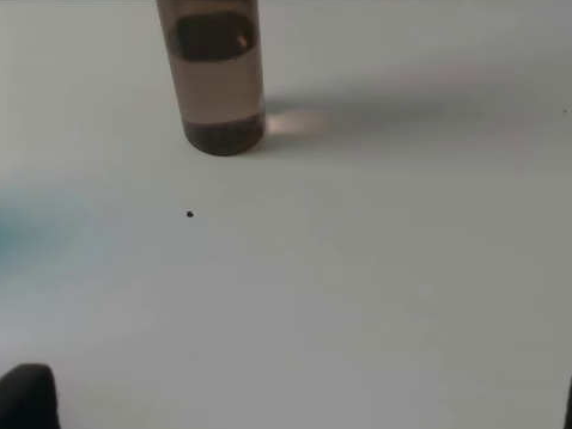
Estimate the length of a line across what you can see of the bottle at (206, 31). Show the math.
Actual span ≈ 6.1 cm
Edges: (163, 35), (258, 28)
Span in pixels = sqrt((258 - 163)^2 + (35 - 28)^2) = 95 px
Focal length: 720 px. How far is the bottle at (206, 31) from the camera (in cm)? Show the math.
Distance = focal length * actual span / span in pixels = 720 * 6.1 / 95 = 46.2 cm
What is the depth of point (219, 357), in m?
0.409
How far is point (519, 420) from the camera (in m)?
0.375
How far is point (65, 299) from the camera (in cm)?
44.2
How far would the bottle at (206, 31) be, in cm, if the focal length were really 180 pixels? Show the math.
Distance = focal length * actual span / span in pixels = 180 * 6.1 / 95 = 11.6 cm
